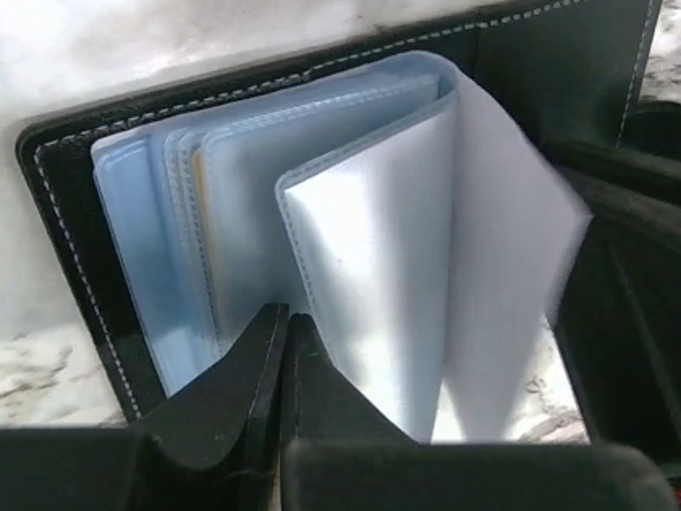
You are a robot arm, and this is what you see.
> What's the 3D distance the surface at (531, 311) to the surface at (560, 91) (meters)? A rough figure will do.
0.06 m
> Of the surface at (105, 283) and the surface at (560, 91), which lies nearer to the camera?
the surface at (105, 283)
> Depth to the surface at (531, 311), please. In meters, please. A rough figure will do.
0.16 m
